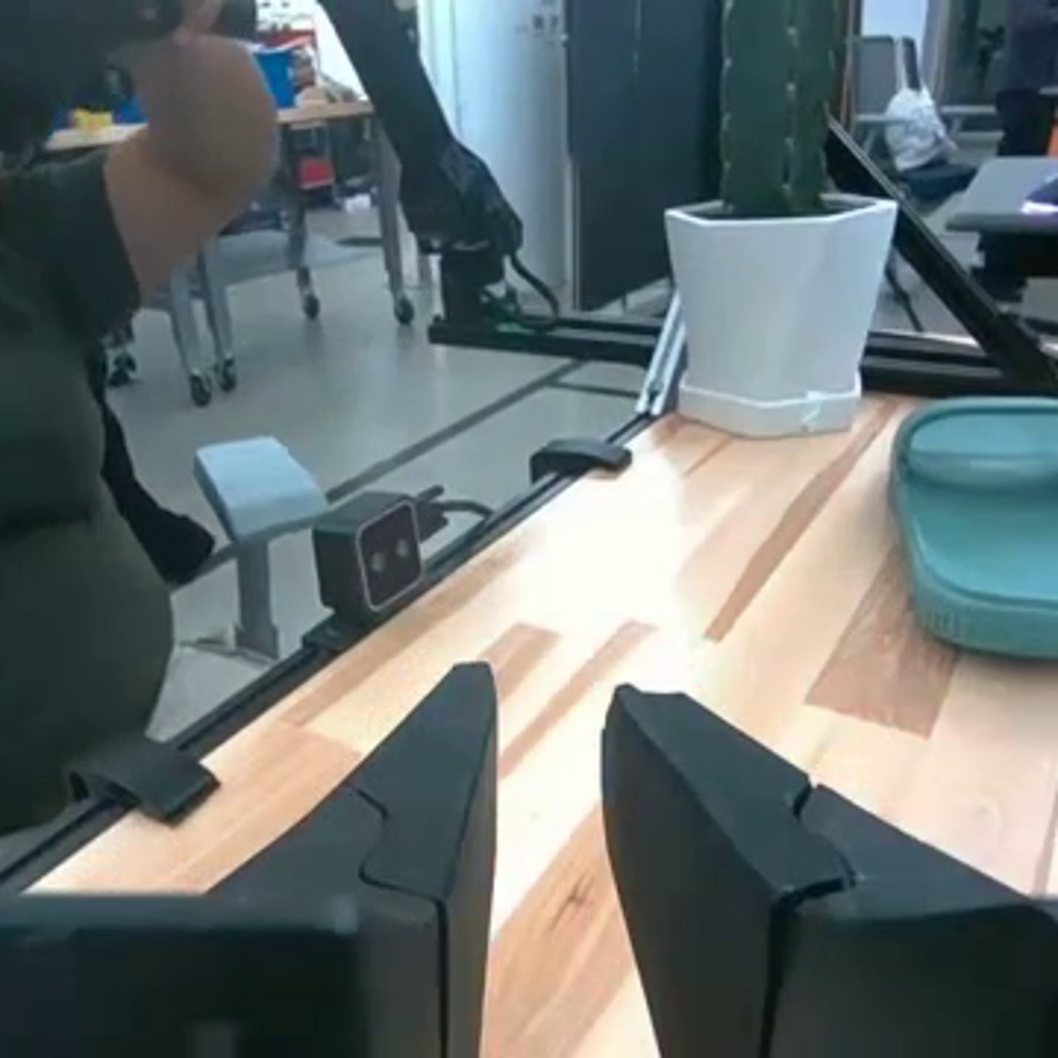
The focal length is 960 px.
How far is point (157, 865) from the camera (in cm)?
31.7
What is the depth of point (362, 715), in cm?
38.5
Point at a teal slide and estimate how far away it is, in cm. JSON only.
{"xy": [1003, 465], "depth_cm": 50.3}
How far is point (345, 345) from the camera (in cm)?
399.4
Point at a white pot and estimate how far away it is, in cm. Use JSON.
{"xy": [777, 277], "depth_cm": 58.5}
